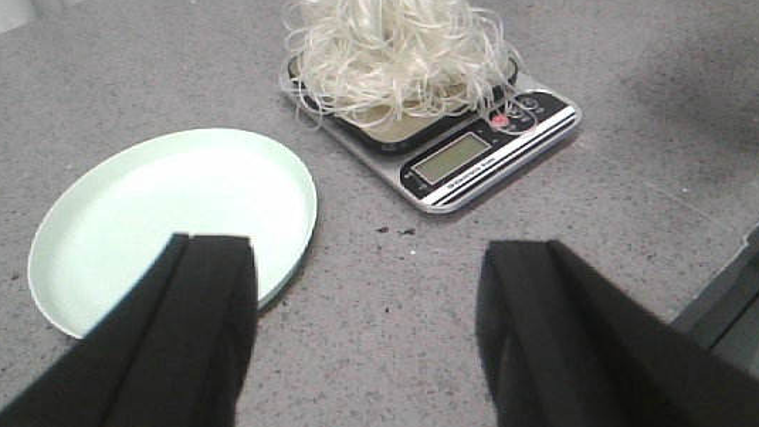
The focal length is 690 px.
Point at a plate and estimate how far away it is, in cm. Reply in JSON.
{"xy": [172, 223], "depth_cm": 47.3}
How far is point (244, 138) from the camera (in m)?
0.511
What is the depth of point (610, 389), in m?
0.083
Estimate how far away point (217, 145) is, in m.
0.519
